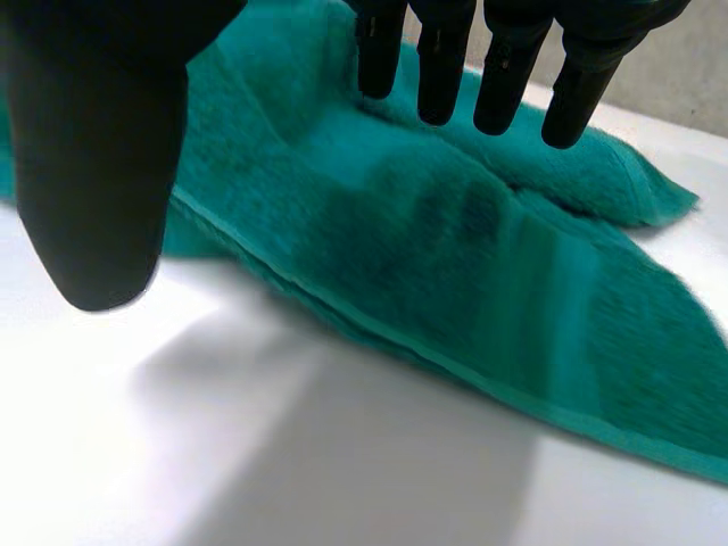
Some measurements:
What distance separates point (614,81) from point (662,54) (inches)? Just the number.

2.2

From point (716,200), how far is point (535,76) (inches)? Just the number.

14.2

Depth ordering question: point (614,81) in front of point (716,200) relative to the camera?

nope

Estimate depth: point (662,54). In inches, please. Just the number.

21.6

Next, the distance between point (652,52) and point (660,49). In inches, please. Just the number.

0.3

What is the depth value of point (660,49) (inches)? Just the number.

21.6

